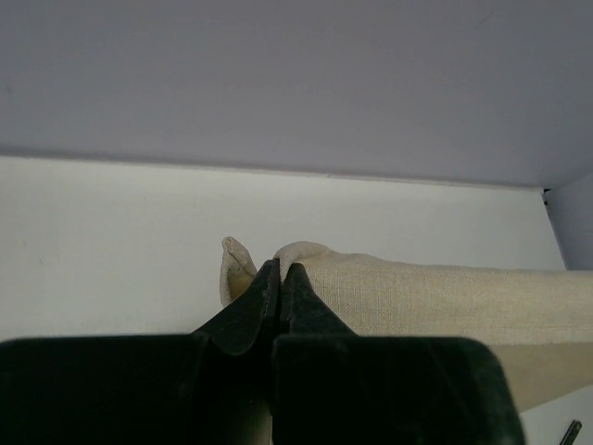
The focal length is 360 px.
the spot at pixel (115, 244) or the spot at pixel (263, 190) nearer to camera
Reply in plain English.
The nearer one is the spot at pixel (115, 244).
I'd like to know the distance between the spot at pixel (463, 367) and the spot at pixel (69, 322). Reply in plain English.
Estimated: 50.1 centimetres.
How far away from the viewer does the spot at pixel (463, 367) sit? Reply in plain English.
Estimated at 3.2 centimetres.
